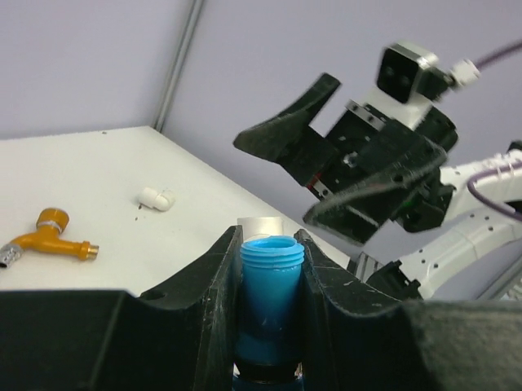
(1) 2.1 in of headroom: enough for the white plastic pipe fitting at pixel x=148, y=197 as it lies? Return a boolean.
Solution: True
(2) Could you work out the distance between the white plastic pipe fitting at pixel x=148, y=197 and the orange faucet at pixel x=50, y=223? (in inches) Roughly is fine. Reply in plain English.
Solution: The white plastic pipe fitting at pixel x=148, y=197 and the orange faucet at pixel x=50, y=223 sit about 8 in from each other.
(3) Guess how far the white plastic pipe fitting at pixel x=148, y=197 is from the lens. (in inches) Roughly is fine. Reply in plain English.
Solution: The white plastic pipe fitting at pixel x=148, y=197 is at a depth of 25 in.
